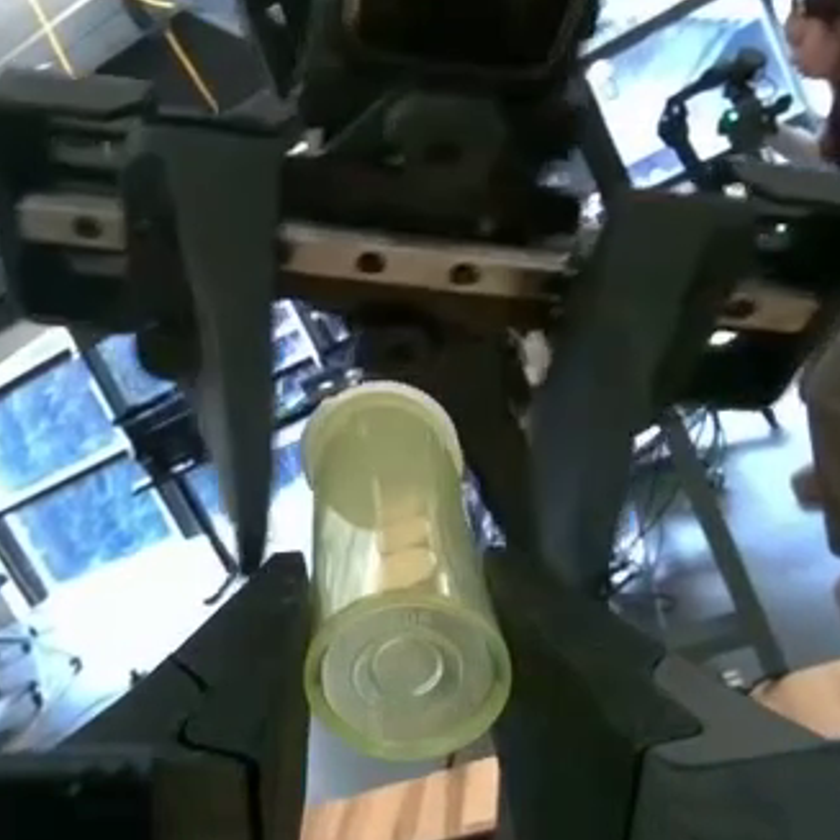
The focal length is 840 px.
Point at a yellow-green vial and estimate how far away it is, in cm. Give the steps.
Location: (402, 574)
Edges: (313, 571), (482, 569)
Apparent size = sqrt((482 - 313)**2 + (571 - 569)**2) = 169 px
Physical size ~ 2.0 cm
Depth = focal length * physical size / apparent size = 840 * 2.0 / 169 = 9.9 cm
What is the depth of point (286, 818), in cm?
8.1
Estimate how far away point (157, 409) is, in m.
4.312
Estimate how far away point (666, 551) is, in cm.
256.7
